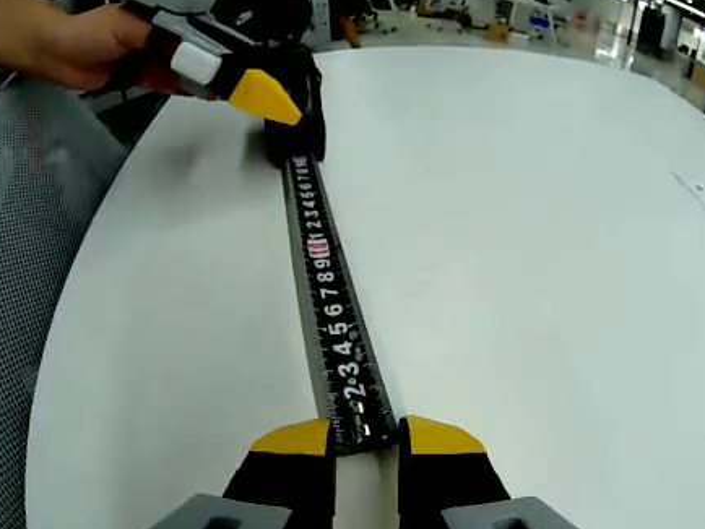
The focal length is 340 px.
Q1. Depth reading at pixel (384, 455) (centimetres)? Number only.
A1. 11.2

Q2. Taking 4 centimetres as the threshold, is pixel (181, 492) beyond it from the camera?
A2. Yes

Q3. Camera distance of pixel (147, 443) (centimetres)? Number only.
A3. 11.9

Q4. Could you check if pixel (185, 70) is closer to the camera than 12 centimetres?
A4. No

